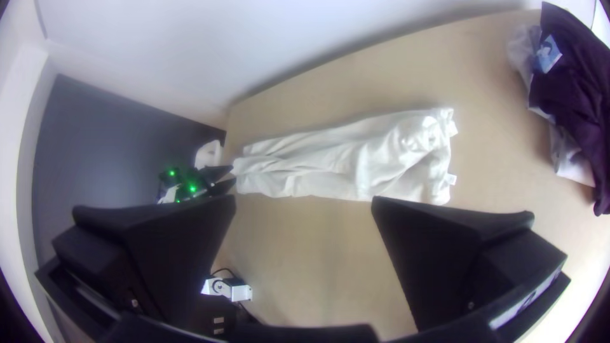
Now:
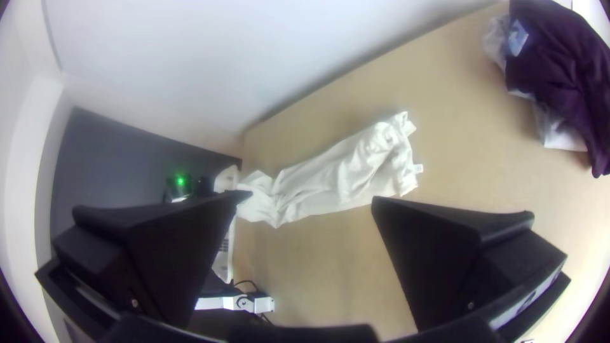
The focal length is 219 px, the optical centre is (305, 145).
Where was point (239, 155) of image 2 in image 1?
[224, 127]
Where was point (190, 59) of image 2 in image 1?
[179, 25]
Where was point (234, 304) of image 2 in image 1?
[210, 287]
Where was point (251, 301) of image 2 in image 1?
[228, 286]
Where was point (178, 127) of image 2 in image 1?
[163, 96]
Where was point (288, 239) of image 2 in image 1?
[270, 228]
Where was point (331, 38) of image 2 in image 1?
[336, 14]
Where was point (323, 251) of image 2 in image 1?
[308, 245]
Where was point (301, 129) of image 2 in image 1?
[292, 110]
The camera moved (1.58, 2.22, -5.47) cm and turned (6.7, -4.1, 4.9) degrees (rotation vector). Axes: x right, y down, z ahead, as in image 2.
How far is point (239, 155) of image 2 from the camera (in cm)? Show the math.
In image 1: (224, 127)
Lens distortion: small
Corrected for the turn = (224, 127) rotated by (-6.7, 4.1, -4.9) degrees = (241, 159)
Parallax in y = 159 - 155 = 4 px, too small to triangulate
Depth by eye ≈ 182.6 cm
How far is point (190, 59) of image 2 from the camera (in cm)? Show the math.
In image 1: (179, 25)
Lens distortion: too large to triangulate
Depth by eye ≈ 69.7 cm
